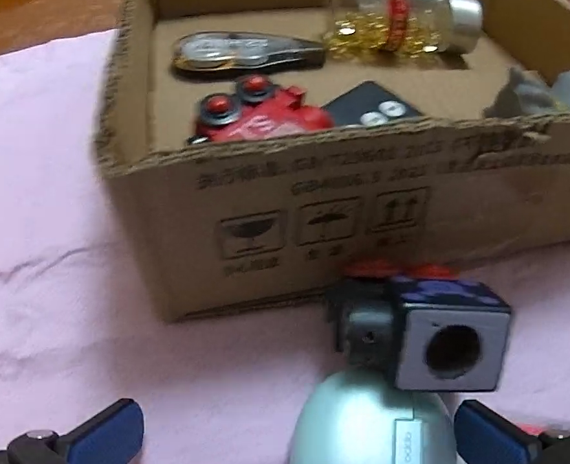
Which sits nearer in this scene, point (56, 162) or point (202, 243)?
point (202, 243)

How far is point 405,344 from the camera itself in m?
0.126

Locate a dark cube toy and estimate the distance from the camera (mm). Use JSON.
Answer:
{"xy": [434, 341], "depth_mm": 128}

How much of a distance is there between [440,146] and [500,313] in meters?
0.051

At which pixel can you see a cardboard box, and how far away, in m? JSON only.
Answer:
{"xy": [434, 192], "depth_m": 0.151}

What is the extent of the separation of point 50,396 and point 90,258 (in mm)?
62

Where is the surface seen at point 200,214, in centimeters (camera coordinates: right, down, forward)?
(-2.4, -0.5, 13.4)

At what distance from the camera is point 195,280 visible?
15.6 centimetres

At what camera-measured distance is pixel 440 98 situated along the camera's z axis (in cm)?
25.6

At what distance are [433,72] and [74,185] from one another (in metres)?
0.214

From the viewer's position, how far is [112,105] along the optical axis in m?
0.135

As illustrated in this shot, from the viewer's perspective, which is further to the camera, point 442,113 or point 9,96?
point 9,96

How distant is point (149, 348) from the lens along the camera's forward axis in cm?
16.7

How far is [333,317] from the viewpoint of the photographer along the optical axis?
154mm

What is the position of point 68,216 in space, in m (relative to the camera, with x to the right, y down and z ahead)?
(-0.100, -0.009, 0.208)

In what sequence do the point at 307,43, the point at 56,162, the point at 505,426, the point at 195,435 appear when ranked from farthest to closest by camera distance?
the point at 307,43
the point at 56,162
the point at 195,435
the point at 505,426

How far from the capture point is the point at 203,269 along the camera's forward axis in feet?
0.500

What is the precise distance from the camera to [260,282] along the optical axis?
0.166m

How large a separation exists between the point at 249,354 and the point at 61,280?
0.283 ft
